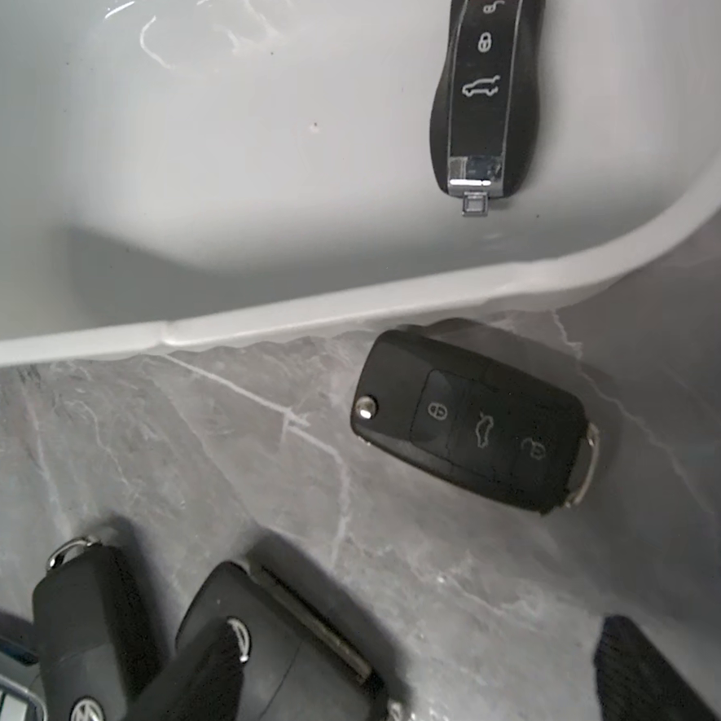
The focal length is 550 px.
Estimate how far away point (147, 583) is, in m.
0.187
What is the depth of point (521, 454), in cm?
14.5
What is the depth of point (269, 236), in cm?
19.0
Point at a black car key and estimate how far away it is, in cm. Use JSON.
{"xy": [454, 411], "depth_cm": 15.1}
